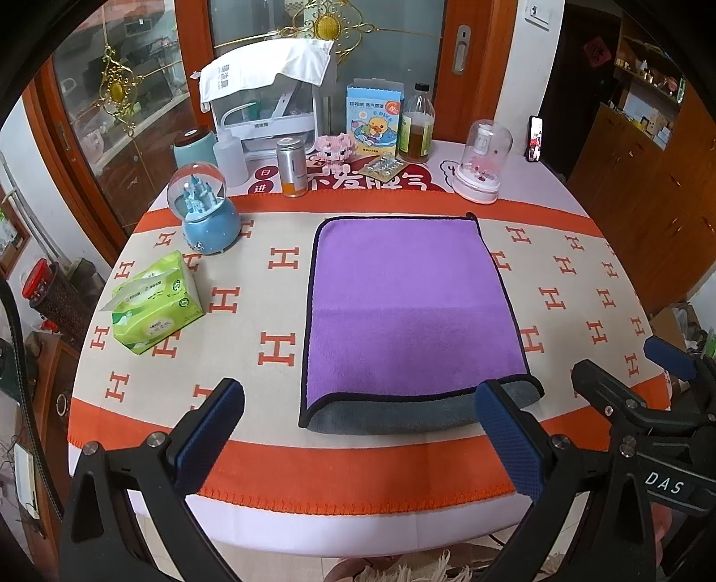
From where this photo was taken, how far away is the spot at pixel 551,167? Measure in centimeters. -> 208.6 centimeters
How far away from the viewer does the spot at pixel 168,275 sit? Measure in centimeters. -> 31.2 centimeters
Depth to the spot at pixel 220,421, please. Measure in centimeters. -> 8.7 centimeters
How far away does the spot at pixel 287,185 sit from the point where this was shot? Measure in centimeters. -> 47.2 centimeters
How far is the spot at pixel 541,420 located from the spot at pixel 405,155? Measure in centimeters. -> 59.9 centimeters
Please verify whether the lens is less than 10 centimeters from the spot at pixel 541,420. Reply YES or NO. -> NO
